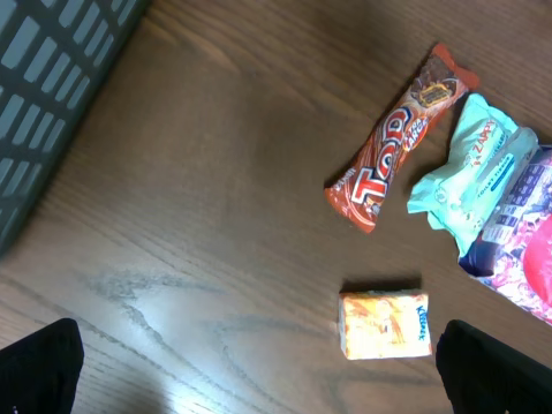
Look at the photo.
Would the gripper have to move left or right to meet the orange packet at pixel (444,81)? Tell me briefly.
Right, as far as I can tell.
For the orange packet at pixel (444,81), give the up-or-down offset from the gripper's boresight in the wrist image. Measure in cm. A rough figure will do. Tell me briefly.
Should be 3 centimetres up.
would 60 centimetres of forward travel leave the gripper short of the orange packet at pixel (444,81)
No
